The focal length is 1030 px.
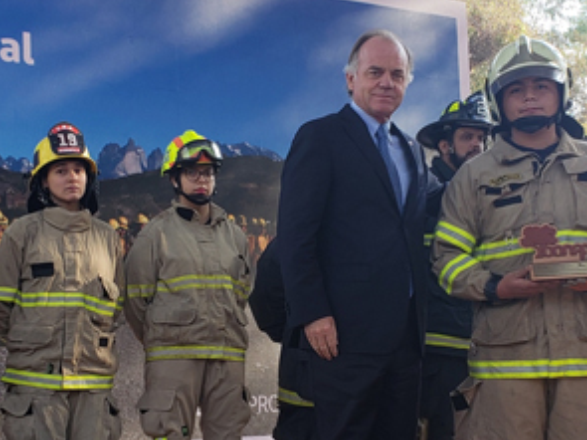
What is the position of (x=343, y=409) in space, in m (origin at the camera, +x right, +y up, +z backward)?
(0.20, -0.75, -4.10)

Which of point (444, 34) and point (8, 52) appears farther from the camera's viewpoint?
point (444, 34)

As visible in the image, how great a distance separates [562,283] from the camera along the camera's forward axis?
4084 mm

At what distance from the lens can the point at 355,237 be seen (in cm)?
424

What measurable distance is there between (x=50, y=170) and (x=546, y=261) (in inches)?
110

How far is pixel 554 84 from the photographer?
4483 millimetres

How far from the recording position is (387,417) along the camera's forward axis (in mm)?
4240

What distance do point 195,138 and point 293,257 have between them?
2019 millimetres

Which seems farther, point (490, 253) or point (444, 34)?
point (444, 34)

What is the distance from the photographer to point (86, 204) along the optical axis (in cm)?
584

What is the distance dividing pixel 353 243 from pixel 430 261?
24.3 inches

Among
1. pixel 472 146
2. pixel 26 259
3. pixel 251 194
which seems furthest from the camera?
pixel 251 194

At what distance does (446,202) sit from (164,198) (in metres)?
3.26

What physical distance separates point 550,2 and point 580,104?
141 inches

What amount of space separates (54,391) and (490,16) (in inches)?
758

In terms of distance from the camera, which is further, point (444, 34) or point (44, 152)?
point (444, 34)

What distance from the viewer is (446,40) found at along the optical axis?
9.10 meters

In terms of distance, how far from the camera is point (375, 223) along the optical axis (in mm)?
4250

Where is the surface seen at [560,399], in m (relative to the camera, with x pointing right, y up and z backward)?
(1.06, -0.72, -4.21)

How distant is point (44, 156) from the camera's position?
5.59 metres

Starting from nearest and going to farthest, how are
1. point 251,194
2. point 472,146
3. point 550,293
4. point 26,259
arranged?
point 550,293, point 26,259, point 472,146, point 251,194

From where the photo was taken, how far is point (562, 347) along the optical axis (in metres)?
4.19

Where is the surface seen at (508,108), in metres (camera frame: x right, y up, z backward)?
(0.91, 0.48, -4.53)
